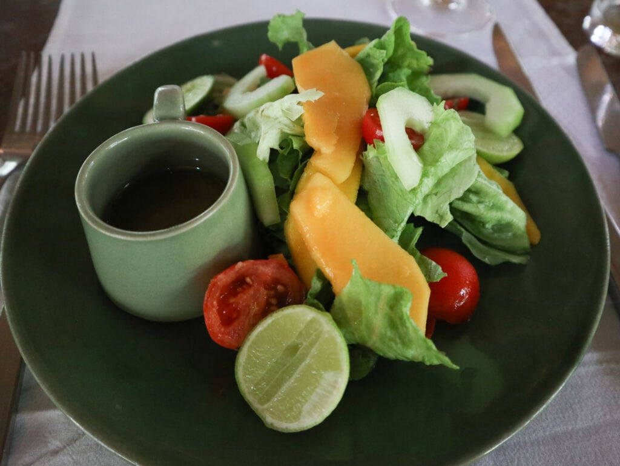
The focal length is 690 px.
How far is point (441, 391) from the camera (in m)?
0.231
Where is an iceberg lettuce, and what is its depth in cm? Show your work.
Location: (382, 320)
Opposite edges: (341, 291), (457, 368)
Size in the image = sqrt((457 - 341)^2 + (368 - 291)^2) = 139 px
Actual size: about 4.5 cm
Distance = focal length * actual size / size in the image = 690 * 4.5 / 139 = 22.3 cm
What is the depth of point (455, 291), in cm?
25.1
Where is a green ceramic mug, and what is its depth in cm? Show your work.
Location: (175, 248)
Opposite edges: (162, 320), (166, 87)
Size in the image = sqrt((166 - 162)^2 + (320 - 87)^2) = 233 px
Actual size: about 8.2 cm
Distance = focal length * actual size / size in the image = 690 * 8.2 / 233 = 24.3 cm
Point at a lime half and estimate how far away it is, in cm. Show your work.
Location: (293, 368)
Opposite edges: (280, 430), (308, 306)
Size in the image = sqrt((308 - 280)^2 + (430 - 306)^2) = 127 px
Actual size: about 4.1 cm
Distance = focal length * actual size / size in the image = 690 * 4.1 / 127 = 22.3 cm
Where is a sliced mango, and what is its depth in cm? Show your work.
Location: (353, 242)
Opposite edges: (295, 195), (427, 306)
Size in the image = sqrt((427 - 295)^2 + (306 - 195)^2) = 172 px
Actual size: about 5.9 cm
Distance = focal length * actual size / size in the image = 690 * 5.9 / 172 = 23.7 cm
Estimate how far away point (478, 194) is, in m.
0.272
